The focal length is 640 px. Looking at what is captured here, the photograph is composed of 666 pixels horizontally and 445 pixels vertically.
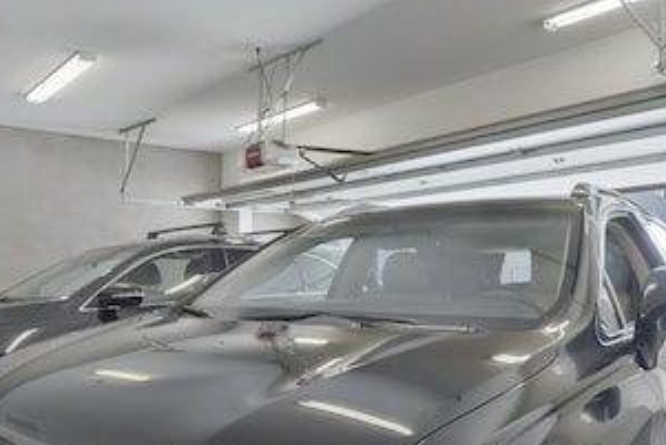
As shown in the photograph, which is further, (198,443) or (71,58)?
(71,58)

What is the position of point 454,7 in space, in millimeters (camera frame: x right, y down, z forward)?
(737, -1387, 4689)

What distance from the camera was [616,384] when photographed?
5.04ft

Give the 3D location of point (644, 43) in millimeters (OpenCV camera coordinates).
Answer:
(2151, -1245, 5415)

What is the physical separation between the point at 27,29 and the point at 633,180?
541cm

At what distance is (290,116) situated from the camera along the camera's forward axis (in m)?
7.21

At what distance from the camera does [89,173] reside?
7.38 metres

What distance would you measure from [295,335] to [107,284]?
2.59 meters

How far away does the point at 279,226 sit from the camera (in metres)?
9.11

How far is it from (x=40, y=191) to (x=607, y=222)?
20.8 ft

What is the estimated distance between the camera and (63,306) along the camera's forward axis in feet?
11.8

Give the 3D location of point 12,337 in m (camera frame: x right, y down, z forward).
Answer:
(-1.82, 0.64, 3.29)

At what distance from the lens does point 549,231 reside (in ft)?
6.51

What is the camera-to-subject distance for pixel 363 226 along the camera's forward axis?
238 cm

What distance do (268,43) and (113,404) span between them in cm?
416

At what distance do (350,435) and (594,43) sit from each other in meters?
5.27

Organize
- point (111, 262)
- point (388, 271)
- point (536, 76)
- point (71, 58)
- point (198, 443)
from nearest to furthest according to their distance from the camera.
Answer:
point (198, 443) < point (388, 271) < point (111, 262) < point (71, 58) < point (536, 76)

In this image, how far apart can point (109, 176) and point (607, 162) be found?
517cm

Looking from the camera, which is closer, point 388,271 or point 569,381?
point 569,381

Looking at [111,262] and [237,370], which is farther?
[111,262]

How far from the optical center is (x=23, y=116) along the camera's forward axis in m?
6.45

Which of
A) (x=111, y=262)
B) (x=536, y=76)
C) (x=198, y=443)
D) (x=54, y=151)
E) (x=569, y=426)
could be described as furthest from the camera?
(x=54, y=151)

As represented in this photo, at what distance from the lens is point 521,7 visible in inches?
190
